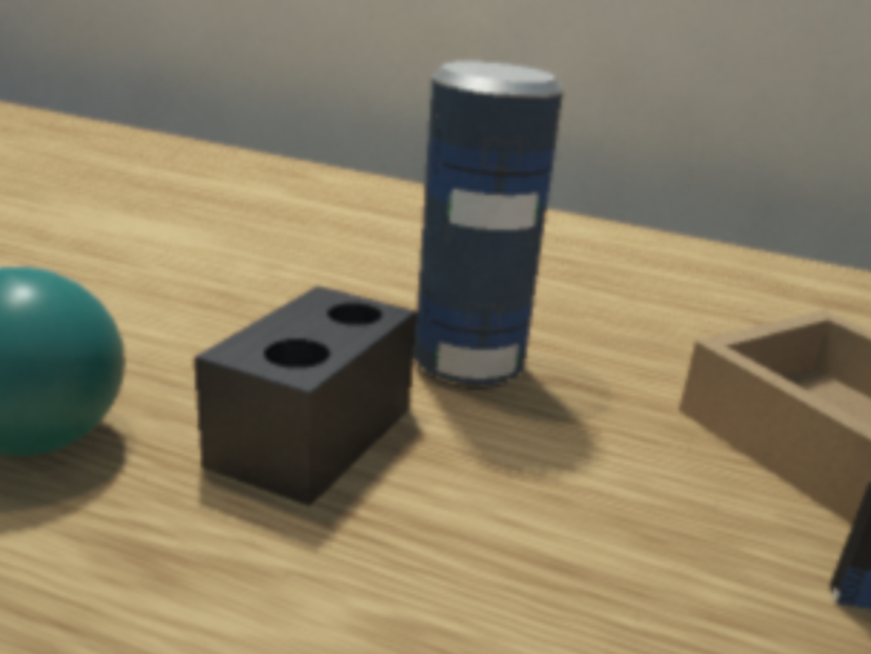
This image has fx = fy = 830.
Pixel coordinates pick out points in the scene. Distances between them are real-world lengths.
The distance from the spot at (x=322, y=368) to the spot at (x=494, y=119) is 12 cm.
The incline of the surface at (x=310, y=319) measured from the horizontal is 1°.
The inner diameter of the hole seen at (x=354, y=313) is 2 cm.
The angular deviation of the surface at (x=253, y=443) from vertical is 0°.
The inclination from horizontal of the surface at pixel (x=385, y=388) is 90°.
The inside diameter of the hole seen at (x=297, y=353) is 2 cm.
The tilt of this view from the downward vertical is 65°.
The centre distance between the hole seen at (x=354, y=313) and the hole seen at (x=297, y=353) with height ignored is 4 cm.
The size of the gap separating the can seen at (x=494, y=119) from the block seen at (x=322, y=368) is 2 cm.
